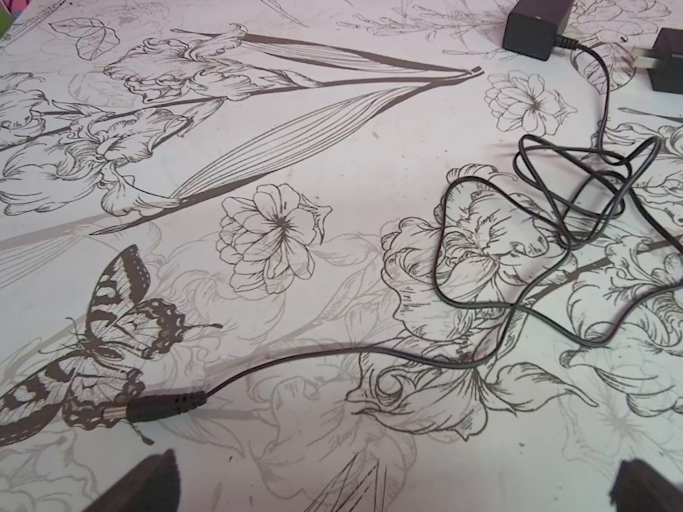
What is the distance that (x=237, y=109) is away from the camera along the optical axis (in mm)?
280

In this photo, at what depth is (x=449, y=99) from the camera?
27.5cm

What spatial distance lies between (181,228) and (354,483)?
13.7 centimetres

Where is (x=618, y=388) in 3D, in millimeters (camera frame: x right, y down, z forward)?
(107, 48, 164)

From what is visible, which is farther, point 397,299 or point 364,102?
point 364,102

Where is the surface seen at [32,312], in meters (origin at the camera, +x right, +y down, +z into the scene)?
(-0.128, 0.021, 0.207)

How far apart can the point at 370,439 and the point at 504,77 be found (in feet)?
0.768

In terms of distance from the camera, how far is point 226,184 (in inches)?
9.59

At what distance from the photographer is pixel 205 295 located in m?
0.205

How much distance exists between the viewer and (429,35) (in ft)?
1.052

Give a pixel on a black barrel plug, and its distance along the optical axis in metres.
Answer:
(153, 412), 0.172 metres

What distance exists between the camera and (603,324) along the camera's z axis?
0.590 feet

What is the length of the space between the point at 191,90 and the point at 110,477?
8.39 inches

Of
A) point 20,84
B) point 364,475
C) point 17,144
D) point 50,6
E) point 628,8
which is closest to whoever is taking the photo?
point 364,475

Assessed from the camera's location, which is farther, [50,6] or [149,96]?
[50,6]

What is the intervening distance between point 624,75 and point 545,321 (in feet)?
0.664

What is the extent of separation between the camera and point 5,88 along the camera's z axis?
1.001ft

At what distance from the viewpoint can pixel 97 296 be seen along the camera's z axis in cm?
20.9
